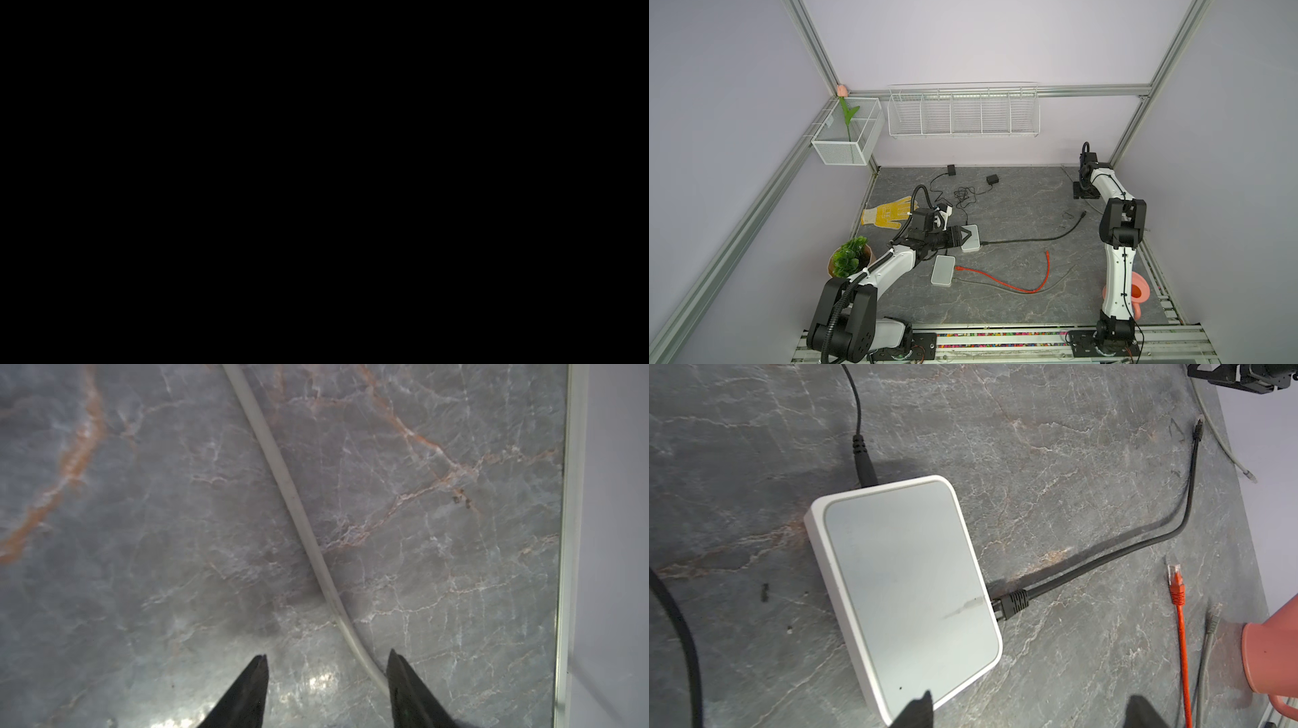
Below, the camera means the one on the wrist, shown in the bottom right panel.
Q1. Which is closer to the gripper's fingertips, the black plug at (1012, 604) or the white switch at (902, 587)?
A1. The white switch.

